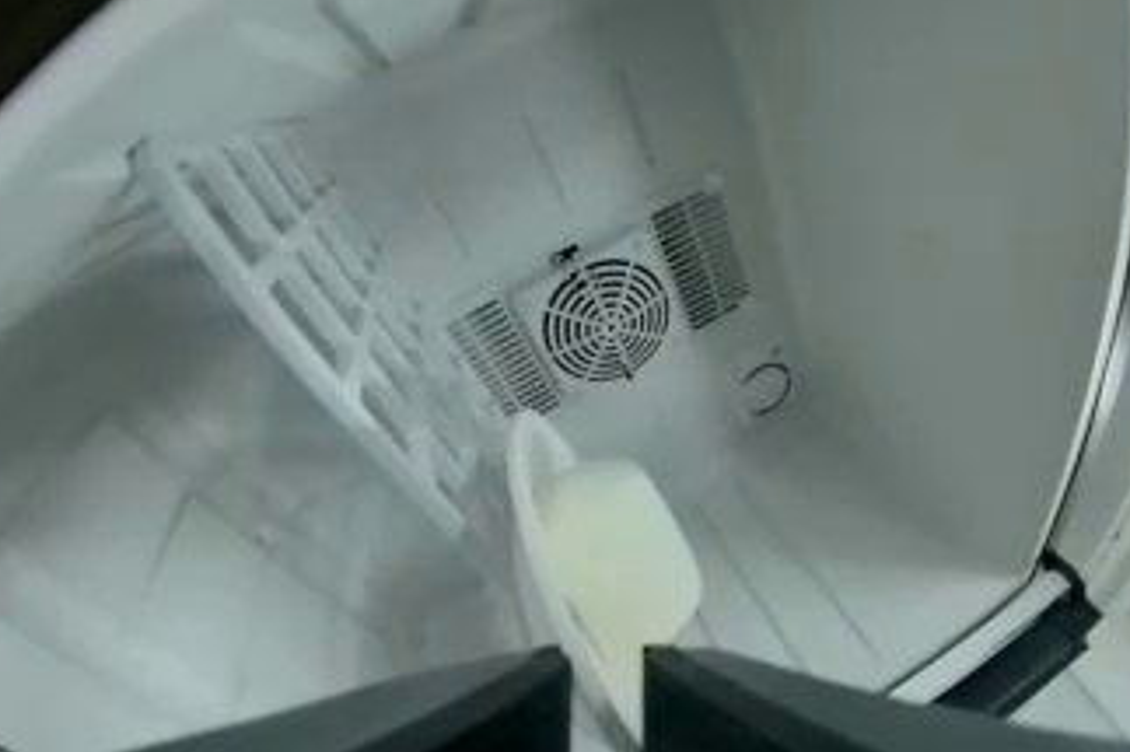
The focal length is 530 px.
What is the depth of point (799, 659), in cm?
29.2
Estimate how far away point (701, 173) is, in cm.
29.4
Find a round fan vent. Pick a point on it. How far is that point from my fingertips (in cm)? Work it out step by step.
Where the fingertips would meet: pixel (651, 634), depth ≈ 11.0 cm
Round fan vent: pixel (603, 327), depth ≈ 31.3 cm
Ahead = object depth - fingertip depth = 31.3 - 11.0 = 20.3 cm
Right of the fingertips ≈ -1.5 cm
Down from the fingertips ≈ -9.2 cm
Distance = √(ahead² + right² + down²) = √(20.3² + (-1.5)² + (-9.2)²) = 22.3 cm
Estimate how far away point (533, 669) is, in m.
0.096
